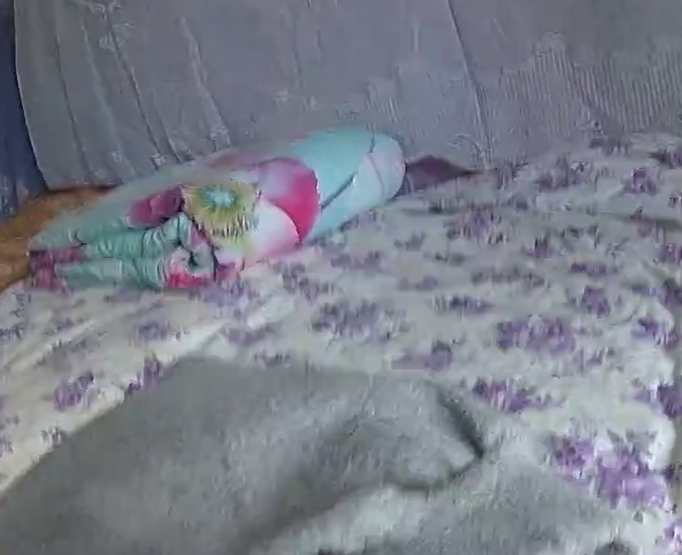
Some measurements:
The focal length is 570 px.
1. Length of the straight line joining the spot at <589, 336> and the spot at <37, 65>, in centimetres? Tell me briefly.
Around 128.1cm.
2. What distance is there between the spot at <66, 543> and the spot at <269, 250>, in centimetres? Tell me briefly.
My estimate is 49.0cm.
3. Calculate the distance from the spot at <240, 168> to the spot at <590, 118>. I need it in centimetres. Tell me briefly.
Best guess: 46.3cm.
